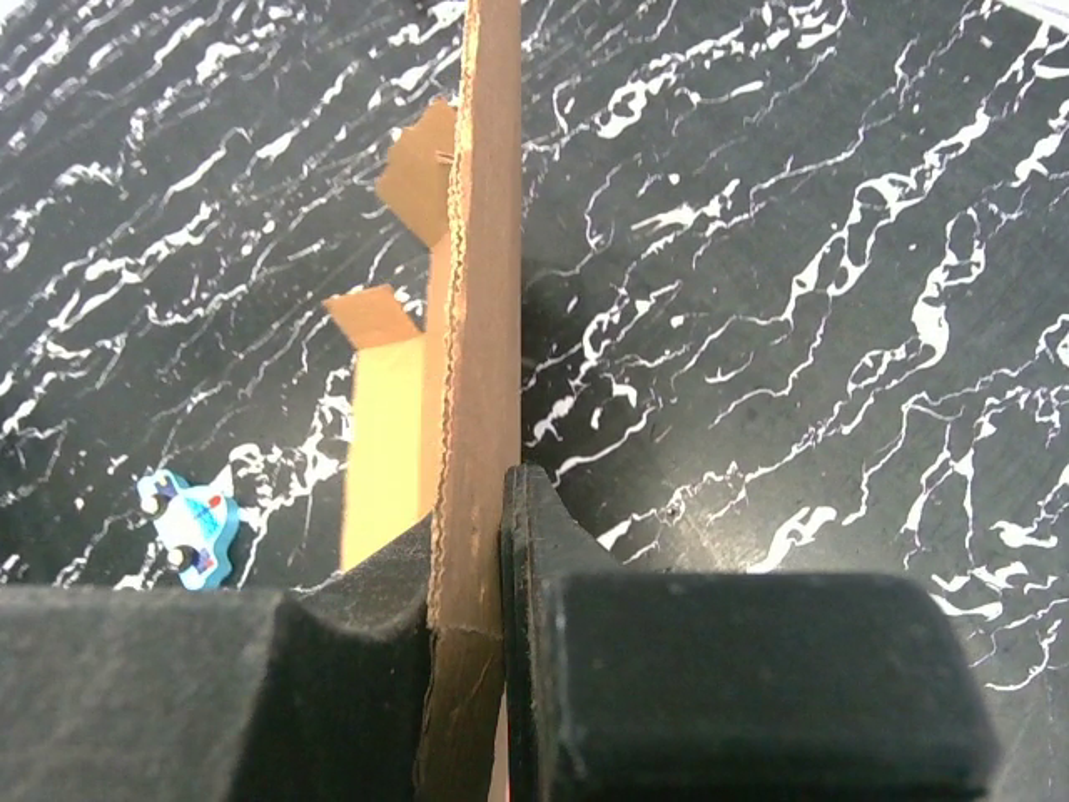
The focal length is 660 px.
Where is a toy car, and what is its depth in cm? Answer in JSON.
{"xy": [194, 518], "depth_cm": 37.0}
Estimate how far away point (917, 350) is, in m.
0.32
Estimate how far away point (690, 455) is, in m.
0.33
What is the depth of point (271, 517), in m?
0.38
